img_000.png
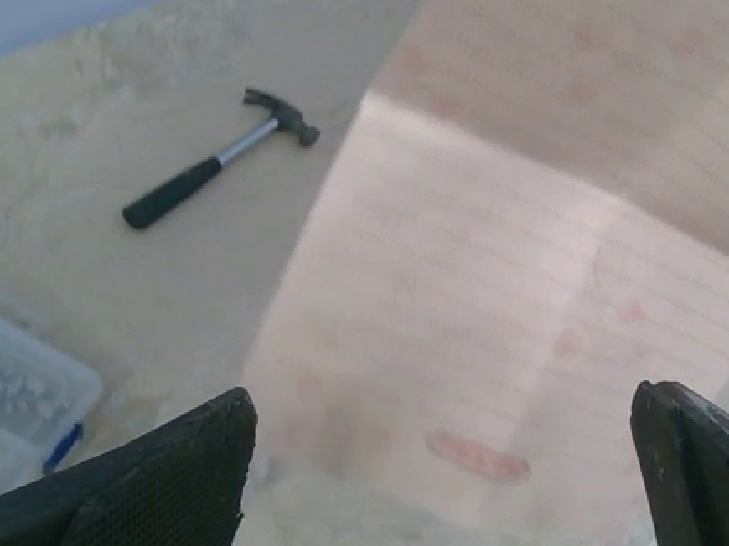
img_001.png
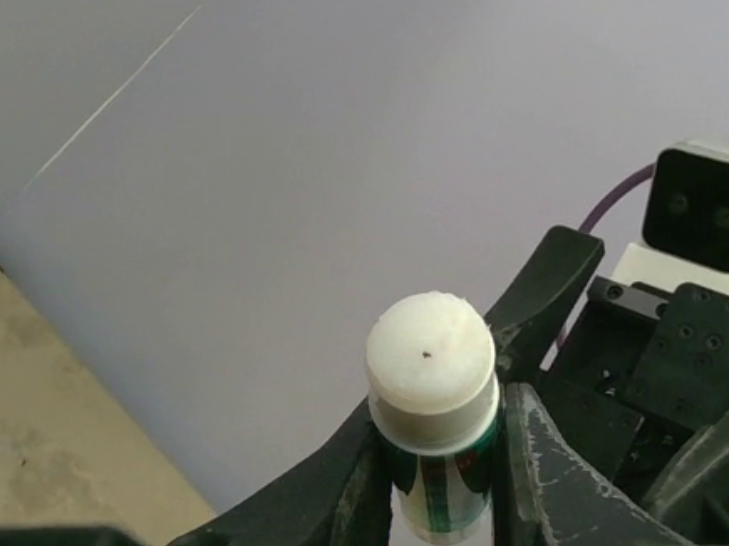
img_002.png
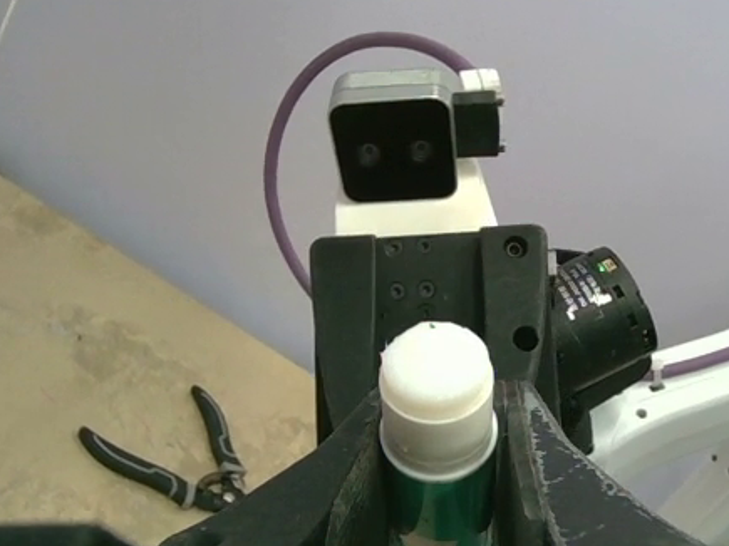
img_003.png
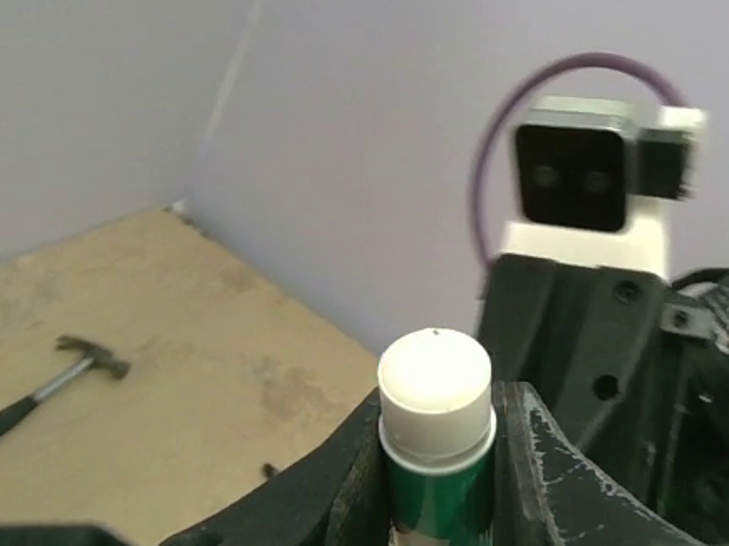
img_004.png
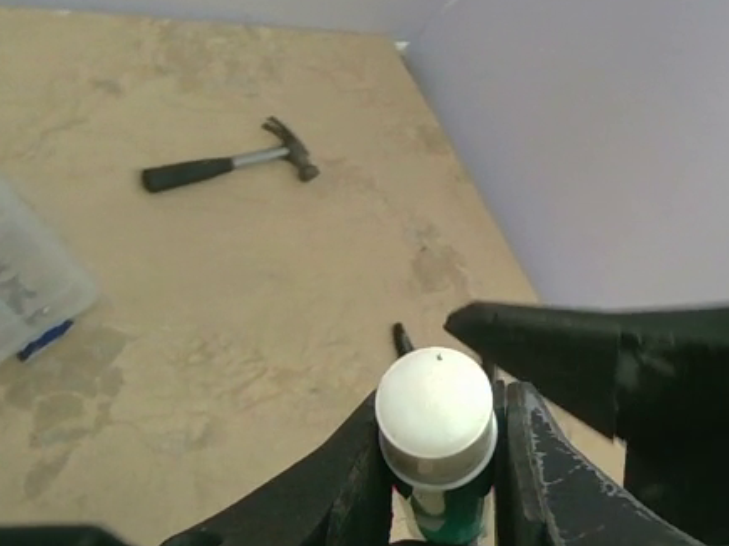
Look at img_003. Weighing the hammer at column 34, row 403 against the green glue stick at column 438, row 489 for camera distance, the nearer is the green glue stick.
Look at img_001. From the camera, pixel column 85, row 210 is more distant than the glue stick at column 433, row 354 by 78.6 cm.
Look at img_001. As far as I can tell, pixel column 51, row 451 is 72.1 cm from the camera.
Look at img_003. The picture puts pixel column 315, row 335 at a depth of 89.6 cm.
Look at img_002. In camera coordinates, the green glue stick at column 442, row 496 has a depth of 11.6 cm.
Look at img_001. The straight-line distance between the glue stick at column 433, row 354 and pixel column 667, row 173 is 19.8 cm.
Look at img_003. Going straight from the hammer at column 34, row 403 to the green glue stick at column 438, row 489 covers 61.6 cm.
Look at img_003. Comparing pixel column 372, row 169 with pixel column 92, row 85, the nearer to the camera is pixel column 92, row 85.
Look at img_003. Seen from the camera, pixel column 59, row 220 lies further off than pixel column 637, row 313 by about 62.4 cm.
